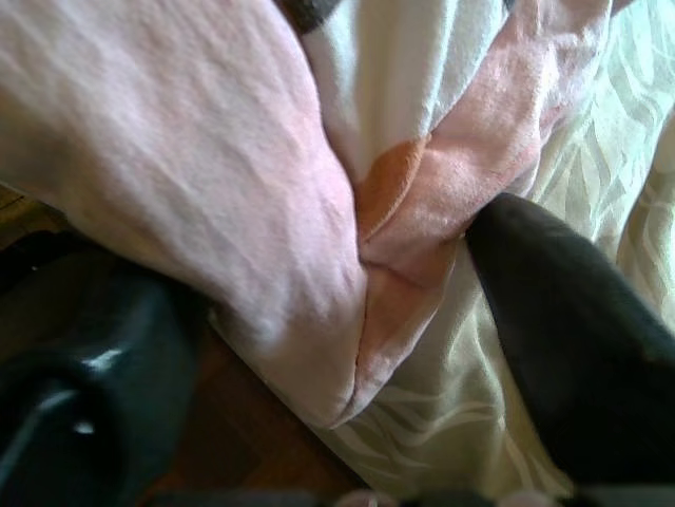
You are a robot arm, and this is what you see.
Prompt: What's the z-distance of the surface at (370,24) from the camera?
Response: Roughly 0.065 m

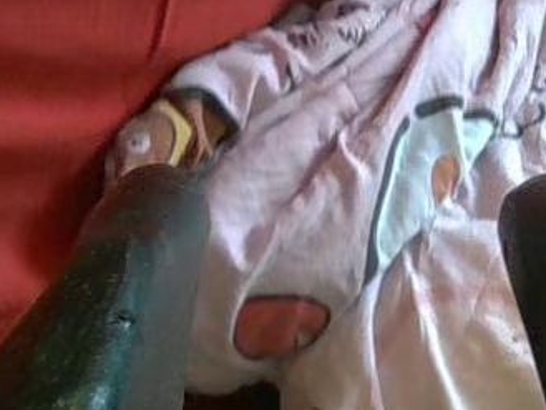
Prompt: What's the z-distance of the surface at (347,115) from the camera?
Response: Roughly 0.416 m

